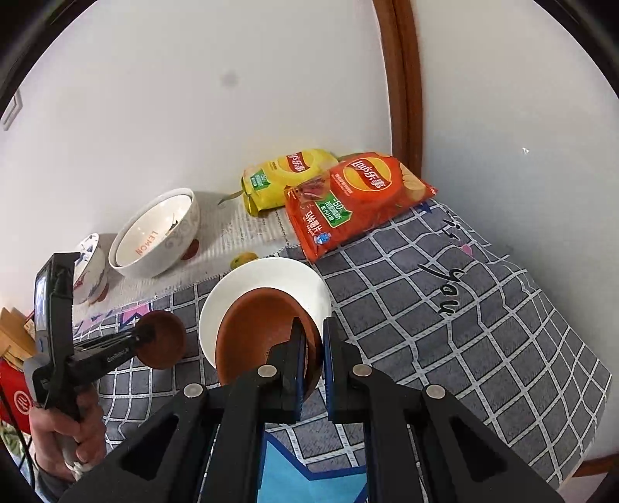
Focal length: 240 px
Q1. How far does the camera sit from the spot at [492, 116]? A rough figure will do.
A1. Roughly 24 cm

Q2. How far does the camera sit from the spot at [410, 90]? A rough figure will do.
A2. Roughly 36 cm

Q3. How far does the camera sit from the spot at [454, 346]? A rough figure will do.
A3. Roughly 19 cm

